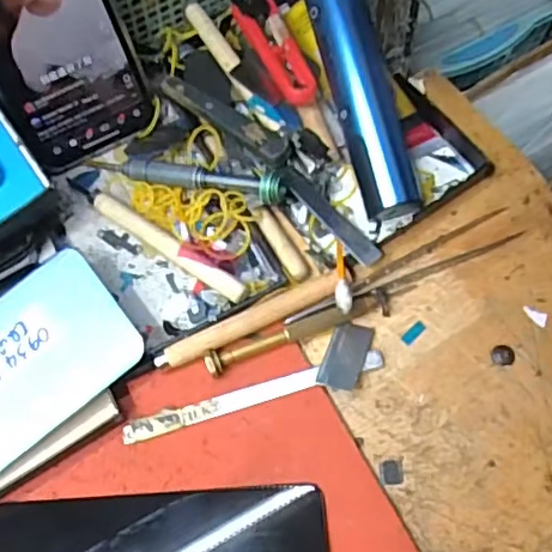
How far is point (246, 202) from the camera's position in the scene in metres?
0.362

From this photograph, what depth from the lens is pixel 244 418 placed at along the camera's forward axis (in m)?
0.324

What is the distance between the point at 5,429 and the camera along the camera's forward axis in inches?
12.44

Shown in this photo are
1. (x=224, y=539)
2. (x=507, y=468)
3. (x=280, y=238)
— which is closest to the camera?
(x=507, y=468)

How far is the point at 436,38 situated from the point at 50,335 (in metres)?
0.381

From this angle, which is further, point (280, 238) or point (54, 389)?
point (280, 238)

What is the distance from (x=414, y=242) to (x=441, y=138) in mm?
64

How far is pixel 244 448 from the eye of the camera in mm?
318

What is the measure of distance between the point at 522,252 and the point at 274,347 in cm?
13.8

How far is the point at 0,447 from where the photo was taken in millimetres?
313

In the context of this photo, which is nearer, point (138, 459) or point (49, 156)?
point (138, 459)

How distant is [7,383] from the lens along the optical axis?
0.323 metres

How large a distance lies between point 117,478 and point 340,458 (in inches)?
4.14

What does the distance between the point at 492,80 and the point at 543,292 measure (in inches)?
8.44

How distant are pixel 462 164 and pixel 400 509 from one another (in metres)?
0.187

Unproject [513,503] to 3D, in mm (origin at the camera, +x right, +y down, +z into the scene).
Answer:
(106, 102, 302)

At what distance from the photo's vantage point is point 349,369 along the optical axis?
0.325 m

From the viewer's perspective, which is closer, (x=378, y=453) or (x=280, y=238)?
(x=378, y=453)

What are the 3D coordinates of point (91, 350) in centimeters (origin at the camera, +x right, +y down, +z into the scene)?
(-8.9, 3.6, 32.3)

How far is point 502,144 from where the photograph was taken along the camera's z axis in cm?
38.2

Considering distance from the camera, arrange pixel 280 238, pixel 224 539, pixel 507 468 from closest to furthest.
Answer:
1. pixel 507 468
2. pixel 280 238
3. pixel 224 539

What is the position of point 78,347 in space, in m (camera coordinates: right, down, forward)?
(-0.096, 0.035, 0.324)

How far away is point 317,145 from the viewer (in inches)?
14.56
